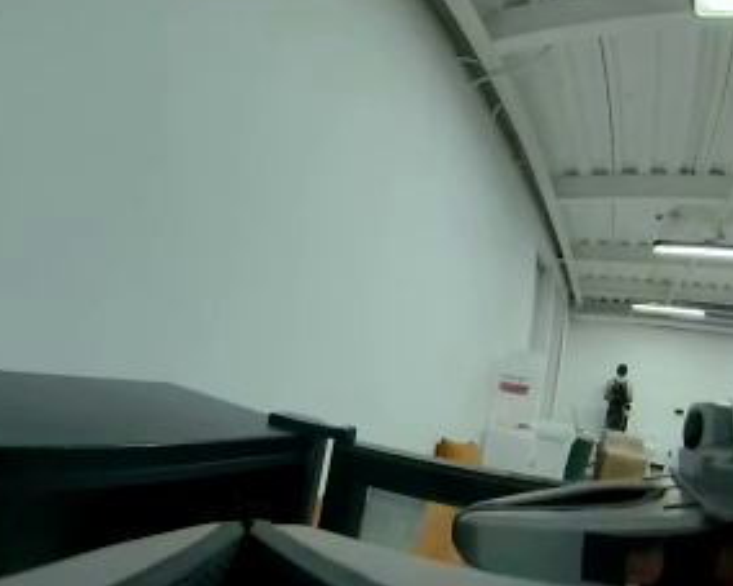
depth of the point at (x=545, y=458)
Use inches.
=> 117.3 inches
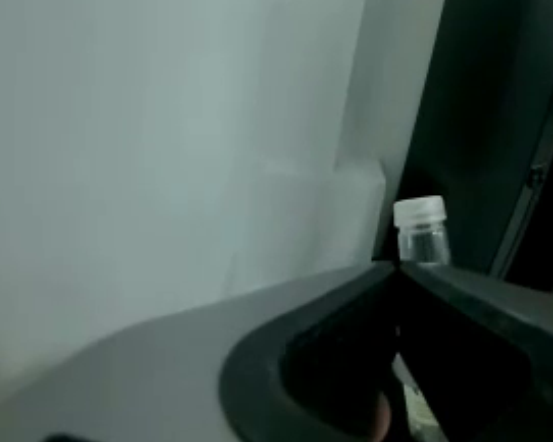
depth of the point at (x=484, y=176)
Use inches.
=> 14.0 inches
